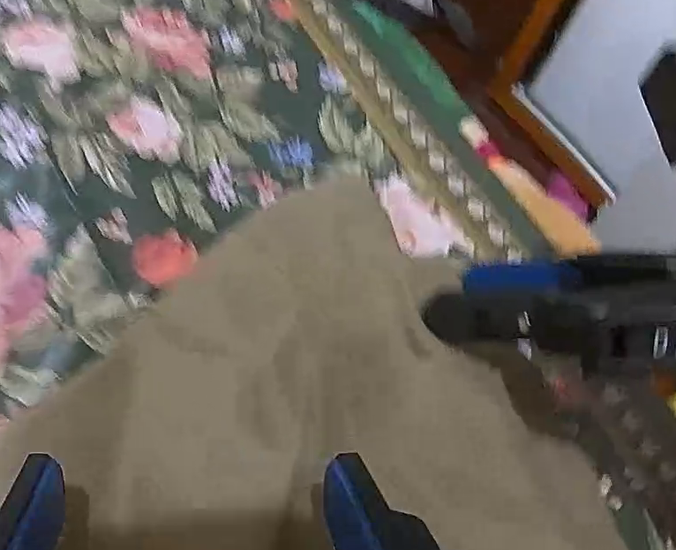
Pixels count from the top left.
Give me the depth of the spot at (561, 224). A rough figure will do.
0.34 meters from the camera.
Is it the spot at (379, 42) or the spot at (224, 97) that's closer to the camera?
The spot at (224, 97) is the nearer one.
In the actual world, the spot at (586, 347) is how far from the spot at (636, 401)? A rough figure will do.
Around 0.16 meters.
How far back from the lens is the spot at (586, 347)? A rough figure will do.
0.15 meters or so.
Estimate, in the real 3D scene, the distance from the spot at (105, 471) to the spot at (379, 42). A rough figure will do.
Roughly 0.32 meters.
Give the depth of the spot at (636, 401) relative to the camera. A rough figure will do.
I'd estimate 0.27 meters.
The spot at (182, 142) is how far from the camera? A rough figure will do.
It's about 0.24 meters away.
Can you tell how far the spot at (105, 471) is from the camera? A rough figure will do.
I'd estimate 0.12 meters.
